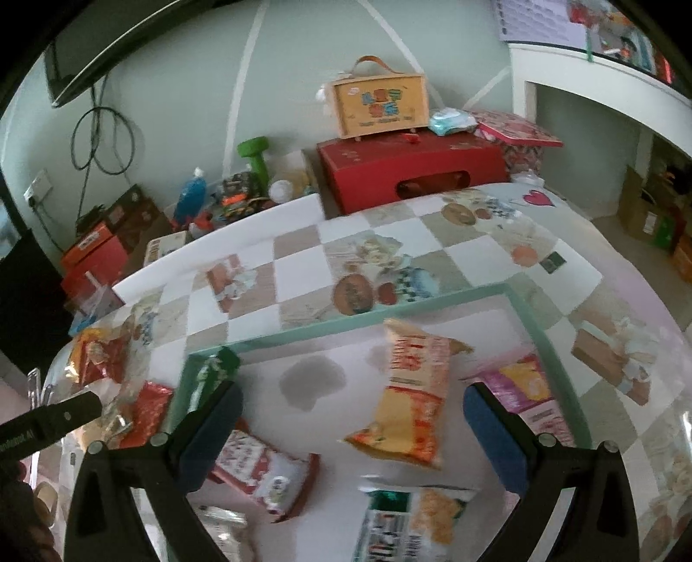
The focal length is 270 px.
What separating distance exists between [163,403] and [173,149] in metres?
0.589

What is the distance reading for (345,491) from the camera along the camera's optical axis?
142mm

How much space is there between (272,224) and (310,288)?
0.476 feet

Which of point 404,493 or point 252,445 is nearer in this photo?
point 404,493

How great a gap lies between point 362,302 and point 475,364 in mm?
118

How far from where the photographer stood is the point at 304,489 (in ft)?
0.439

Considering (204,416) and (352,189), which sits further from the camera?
(352,189)

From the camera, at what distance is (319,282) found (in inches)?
10.81

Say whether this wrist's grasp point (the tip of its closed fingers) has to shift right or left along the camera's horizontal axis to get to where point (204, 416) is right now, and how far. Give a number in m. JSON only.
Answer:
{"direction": "left", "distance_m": 0.051}

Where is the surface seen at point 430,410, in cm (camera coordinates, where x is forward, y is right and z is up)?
(13.2, 4.3, -5.7)

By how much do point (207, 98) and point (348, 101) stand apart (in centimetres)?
32.7

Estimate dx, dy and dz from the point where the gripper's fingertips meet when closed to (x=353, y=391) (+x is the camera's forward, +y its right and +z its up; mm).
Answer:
(62, 1, -27)

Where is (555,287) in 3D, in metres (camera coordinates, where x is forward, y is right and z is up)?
(0.197, 0.194, 0.016)

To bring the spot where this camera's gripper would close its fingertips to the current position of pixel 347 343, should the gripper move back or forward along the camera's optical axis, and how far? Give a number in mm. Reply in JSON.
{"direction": "forward", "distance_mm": 86}

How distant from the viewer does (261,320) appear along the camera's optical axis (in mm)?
261

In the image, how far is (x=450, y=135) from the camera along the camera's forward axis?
0.447 meters

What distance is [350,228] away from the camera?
32.0 cm

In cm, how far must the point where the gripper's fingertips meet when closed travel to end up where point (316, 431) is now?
7.5

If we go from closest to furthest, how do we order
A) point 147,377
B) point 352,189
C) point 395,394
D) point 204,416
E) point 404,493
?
1. point 204,416
2. point 404,493
3. point 395,394
4. point 147,377
5. point 352,189

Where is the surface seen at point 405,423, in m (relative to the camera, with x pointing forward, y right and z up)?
(0.132, 0.030, -0.064)

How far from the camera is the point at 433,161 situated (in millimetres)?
391

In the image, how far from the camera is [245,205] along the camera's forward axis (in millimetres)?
496

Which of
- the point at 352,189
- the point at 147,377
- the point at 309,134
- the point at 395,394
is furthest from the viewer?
the point at 309,134

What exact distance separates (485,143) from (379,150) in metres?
0.216

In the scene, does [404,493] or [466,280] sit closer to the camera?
[404,493]

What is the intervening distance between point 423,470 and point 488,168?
1.626 ft

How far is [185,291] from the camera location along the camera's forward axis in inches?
12.18
